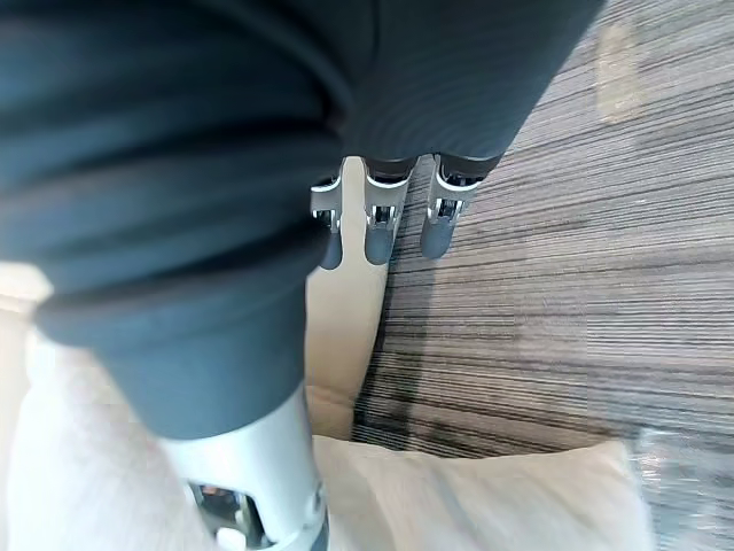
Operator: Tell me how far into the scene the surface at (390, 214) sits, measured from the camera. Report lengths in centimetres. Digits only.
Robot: 15.6
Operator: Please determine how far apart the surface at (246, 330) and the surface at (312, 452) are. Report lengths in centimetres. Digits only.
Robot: 4.2
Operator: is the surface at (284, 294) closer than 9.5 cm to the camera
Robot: yes
